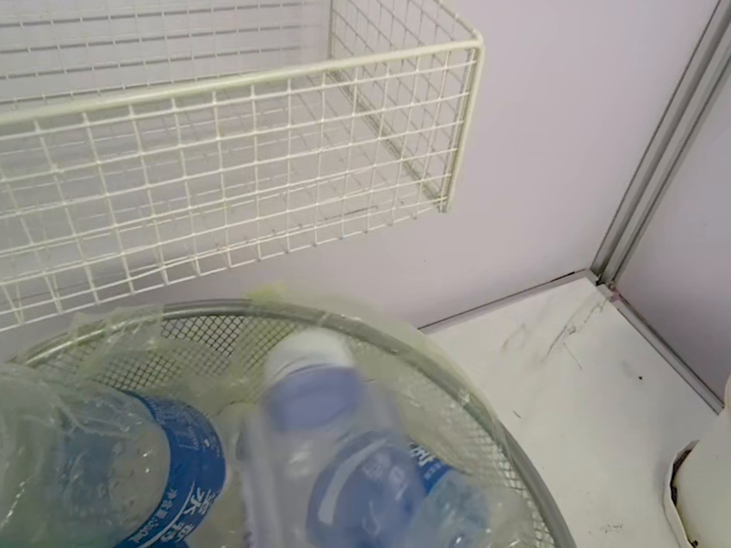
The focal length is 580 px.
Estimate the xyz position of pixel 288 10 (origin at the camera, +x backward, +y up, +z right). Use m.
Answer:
(-0.368, 0.150, -0.047)

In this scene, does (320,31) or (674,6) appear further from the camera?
(674,6)

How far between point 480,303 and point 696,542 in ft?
1.07

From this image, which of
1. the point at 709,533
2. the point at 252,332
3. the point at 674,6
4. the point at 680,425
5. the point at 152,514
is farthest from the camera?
the point at 680,425

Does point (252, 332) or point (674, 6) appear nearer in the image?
point (252, 332)

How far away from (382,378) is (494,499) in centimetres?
6.6

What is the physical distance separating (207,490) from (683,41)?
1.940ft

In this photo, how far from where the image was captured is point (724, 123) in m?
0.61

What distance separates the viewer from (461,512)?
214 millimetres

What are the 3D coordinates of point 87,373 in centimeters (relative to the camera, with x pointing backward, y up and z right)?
(-25.4, -4.1, -11.9)

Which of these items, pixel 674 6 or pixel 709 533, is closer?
pixel 709 533

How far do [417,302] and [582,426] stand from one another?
21.3cm

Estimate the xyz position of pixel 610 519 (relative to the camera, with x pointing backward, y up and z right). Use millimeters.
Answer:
(-518, -213, 228)

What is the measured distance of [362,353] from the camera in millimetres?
261

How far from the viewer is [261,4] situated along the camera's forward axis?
358mm

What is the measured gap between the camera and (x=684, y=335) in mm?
714

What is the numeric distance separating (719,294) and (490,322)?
27.0cm

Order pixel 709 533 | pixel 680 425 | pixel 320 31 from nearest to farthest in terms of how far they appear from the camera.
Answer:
1. pixel 320 31
2. pixel 709 533
3. pixel 680 425

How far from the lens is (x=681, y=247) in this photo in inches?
27.19

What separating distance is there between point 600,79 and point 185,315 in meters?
0.46

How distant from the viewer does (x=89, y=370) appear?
0.834ft

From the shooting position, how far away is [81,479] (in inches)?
9.51

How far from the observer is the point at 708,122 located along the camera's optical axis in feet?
2.06
